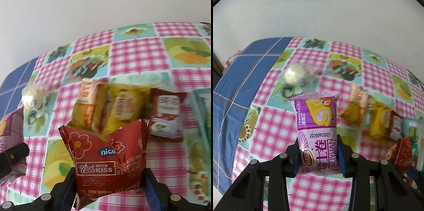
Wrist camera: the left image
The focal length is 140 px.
### Depth to the table at (138, 57), please.
29 centimeters

### Please estimate how far the table at (138, 57) lies from the red pack at (106, 157).
26 centimeters

### Estimate how far from the lens the tray at (197, 100) is.
18 centimeters

### Report the depth value at the red pack at (106, 157).
9 centimeters

### How far into the scene is the surface at (146, 41), counting from the camera?
31 centimeters

